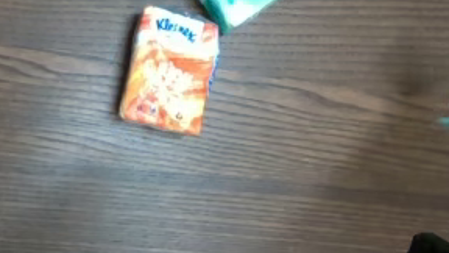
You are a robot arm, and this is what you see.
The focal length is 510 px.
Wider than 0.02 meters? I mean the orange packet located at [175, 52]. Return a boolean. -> True
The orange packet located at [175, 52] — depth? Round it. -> 0.32 meters
